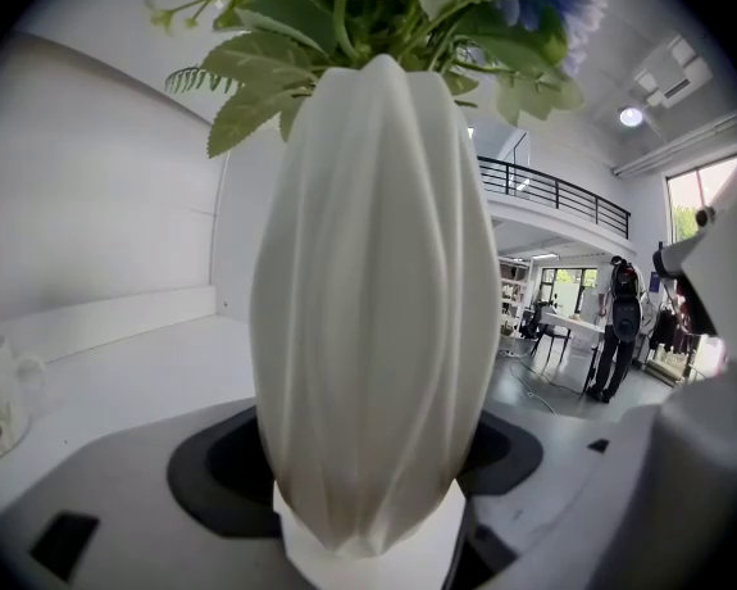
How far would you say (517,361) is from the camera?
254.9 centimetres

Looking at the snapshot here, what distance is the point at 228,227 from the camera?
15.94 inches

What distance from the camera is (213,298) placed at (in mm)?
431

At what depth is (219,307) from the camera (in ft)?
1.42

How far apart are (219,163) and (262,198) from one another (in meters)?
0.20

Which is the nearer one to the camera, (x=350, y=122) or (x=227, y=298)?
(x=350, y=122)

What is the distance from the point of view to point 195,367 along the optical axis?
19.1 cm

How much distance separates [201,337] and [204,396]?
0.18 meters

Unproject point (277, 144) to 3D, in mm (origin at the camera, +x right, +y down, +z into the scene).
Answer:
(-208, -357, 362)

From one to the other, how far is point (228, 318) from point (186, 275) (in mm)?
158

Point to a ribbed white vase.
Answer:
(362, 308)

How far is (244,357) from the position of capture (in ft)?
0.84

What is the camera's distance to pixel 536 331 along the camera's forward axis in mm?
3096

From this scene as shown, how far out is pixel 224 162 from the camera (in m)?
0.38

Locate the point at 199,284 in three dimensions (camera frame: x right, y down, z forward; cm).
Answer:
(-44.1, -3.2, 40.6)

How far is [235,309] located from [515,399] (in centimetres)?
239.0

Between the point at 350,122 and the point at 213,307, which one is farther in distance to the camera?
the point at 213,307

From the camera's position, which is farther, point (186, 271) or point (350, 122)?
point (186, 271)
